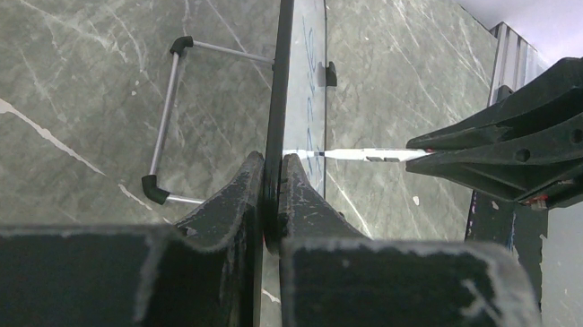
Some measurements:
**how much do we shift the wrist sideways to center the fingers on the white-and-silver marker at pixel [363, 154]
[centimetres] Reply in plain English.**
To be in line with the white-and-silver marker at pixel [363, 154], the fingertips should slide 6 cm to the right.

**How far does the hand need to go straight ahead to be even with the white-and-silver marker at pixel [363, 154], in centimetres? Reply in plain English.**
The forward distance from the fingertips along the gripper's axis to the white-and-silver marker at pixel [363, 154] is 8 cm.

